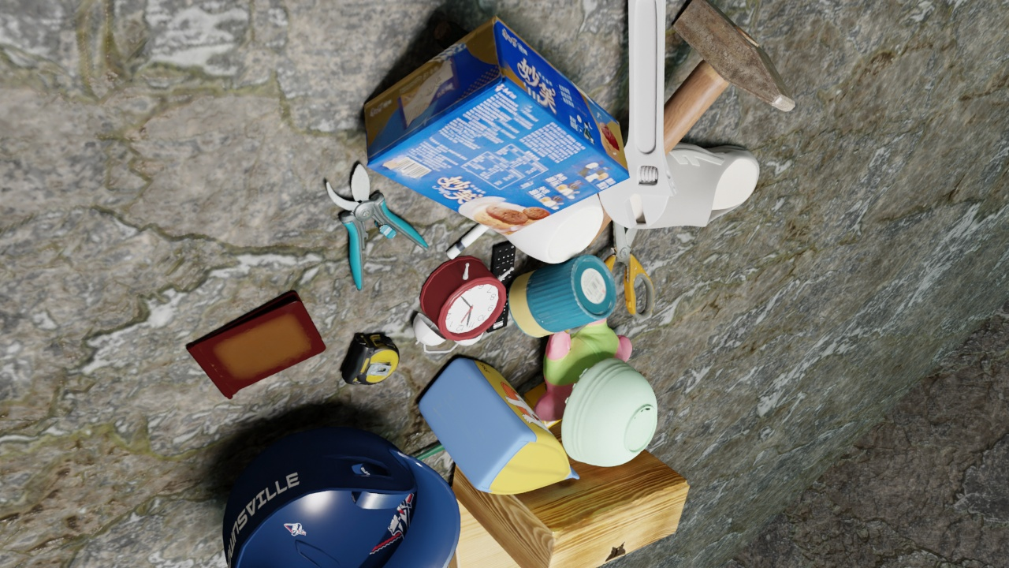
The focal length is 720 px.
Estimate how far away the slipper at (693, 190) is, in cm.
93.4
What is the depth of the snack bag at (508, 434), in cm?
97.1
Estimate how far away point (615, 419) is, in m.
0.925
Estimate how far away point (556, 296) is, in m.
0.836
